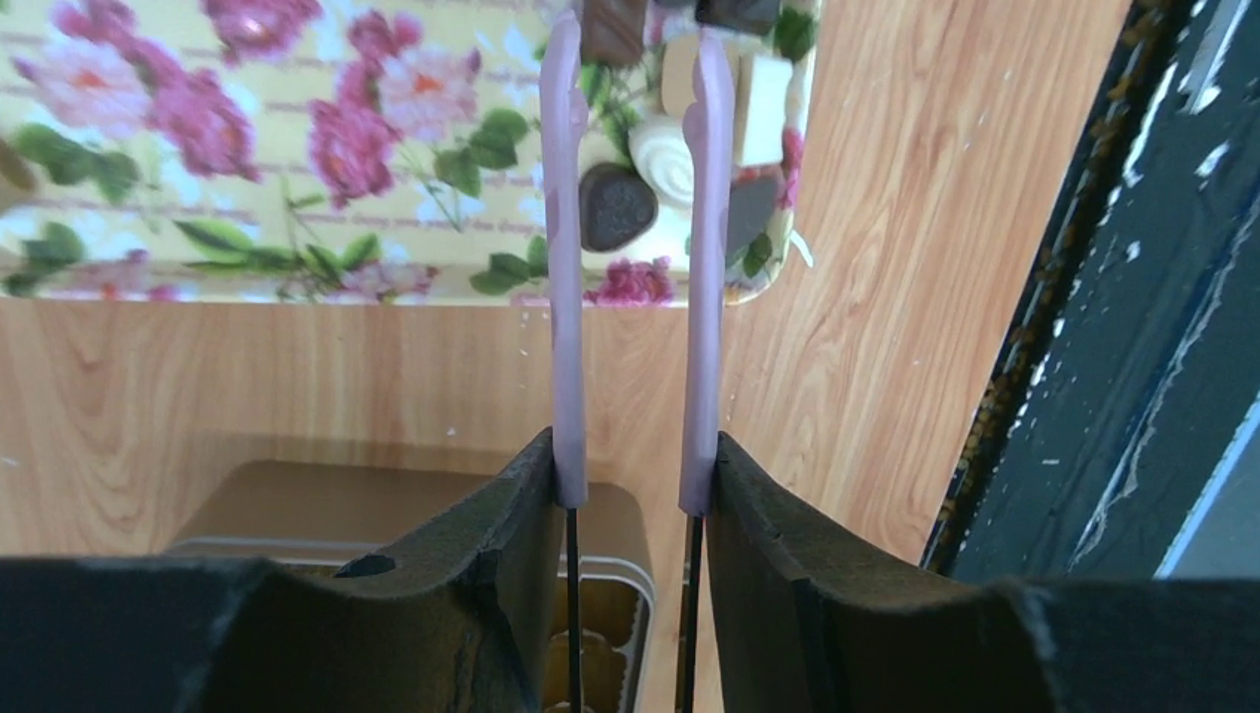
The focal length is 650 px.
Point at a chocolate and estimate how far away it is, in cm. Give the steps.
Pixel: (614, 193)
Edge pixels: (618, 165), (618, 248)
Span in pixels = 248 - 165 = 83 px
Real span ~ 3.0 cm
Distance = focal length * real span / span in pixels = 650 * 3.0 / 83 = 23.5 cm
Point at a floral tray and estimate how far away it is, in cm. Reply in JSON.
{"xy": [277, 147], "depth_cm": 22.0}
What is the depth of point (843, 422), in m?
0.29
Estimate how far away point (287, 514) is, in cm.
23.8
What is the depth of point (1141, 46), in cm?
25.2
